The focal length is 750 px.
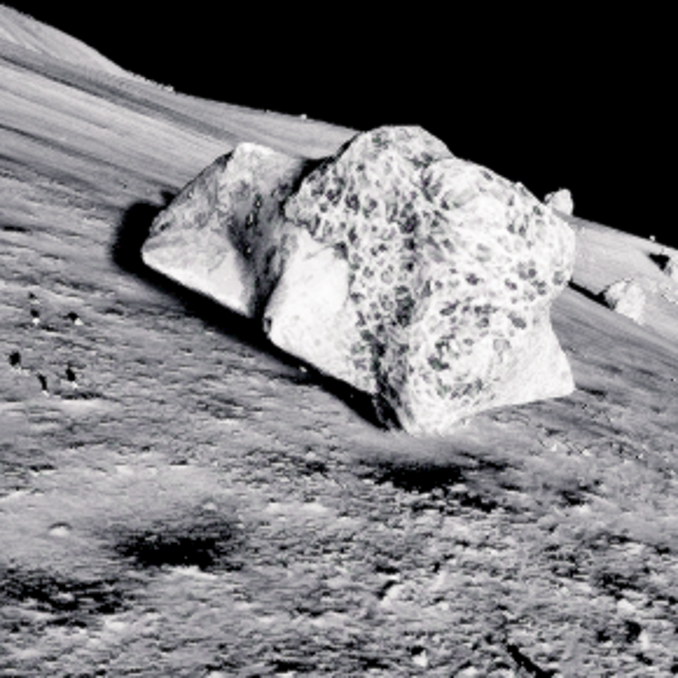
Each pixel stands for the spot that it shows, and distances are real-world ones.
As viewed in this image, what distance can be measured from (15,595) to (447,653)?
116 centimetres

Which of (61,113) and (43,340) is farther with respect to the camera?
(61,113)

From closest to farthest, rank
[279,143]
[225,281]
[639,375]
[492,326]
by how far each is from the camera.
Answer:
[492,326] < [225,281] < [639,375] < [279,143]

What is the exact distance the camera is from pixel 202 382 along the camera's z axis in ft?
12.6

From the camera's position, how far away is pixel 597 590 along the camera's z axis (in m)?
2.82

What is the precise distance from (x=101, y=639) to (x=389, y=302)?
1824mm

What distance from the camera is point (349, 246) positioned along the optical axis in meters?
3.38

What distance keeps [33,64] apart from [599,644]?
26249 mm

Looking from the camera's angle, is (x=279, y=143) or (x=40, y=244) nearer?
(x=40, y=244)

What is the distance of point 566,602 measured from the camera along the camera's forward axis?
8.74ft

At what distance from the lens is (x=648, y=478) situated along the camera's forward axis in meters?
4.42

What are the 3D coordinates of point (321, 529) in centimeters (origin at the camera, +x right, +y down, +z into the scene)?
(-4, 69, 272)

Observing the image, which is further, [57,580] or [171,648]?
[57,580]

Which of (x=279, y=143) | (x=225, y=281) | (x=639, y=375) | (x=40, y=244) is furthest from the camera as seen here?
(x=279, y=143)

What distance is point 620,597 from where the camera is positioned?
9.22 ft

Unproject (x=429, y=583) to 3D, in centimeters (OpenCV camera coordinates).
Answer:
(32, 85, 255)

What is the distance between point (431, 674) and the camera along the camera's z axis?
2.08m

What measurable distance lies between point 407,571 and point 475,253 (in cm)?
132

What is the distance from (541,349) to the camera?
12.6 ft

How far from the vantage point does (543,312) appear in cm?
361

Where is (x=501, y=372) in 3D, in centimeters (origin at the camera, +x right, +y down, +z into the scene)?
(77, 16, 339)

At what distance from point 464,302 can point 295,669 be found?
1689mm

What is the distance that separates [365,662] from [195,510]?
33.1 inches
